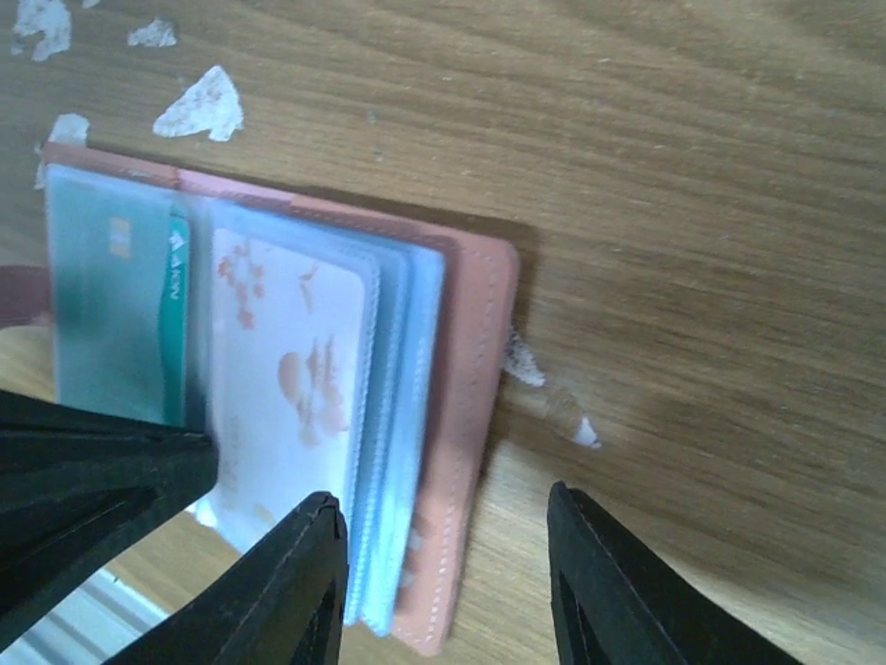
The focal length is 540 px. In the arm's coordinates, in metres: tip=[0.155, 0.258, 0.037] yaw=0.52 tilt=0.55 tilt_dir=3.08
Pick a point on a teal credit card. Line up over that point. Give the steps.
Teal credit card: pixel (118, 232)
Spot straight below the gripper: (505, 463)
Gap right in the picture ≈ -0.111 m
Gap up in the picture ≈ 0.053 m
Picture right, in the arm's axes = (cos(yaw), sin(yaw)) = (cos(0.52), sin(0.52)) = (0.868, 0.497)
Picture up, in the arm's axes = (-sin(yaw), cos(yaw)) = (-0.497, 0.868)
Move = gap right × picture right + gap up × picture up = -0.111 × (0.868, 0.497) + 0.053 × (-0.497, 0.868) = (-0.123, -0.009) m
Goal = tip + move = (0.155, 0.258) + (-0.123, -0.009) = (0.032, 0.249) m
Length of the move = √((-0.123)² + (-0.009)²) = 0.123 m
Lined up already (within 0.02 m)? 0.123 ≥ 0.02, so no
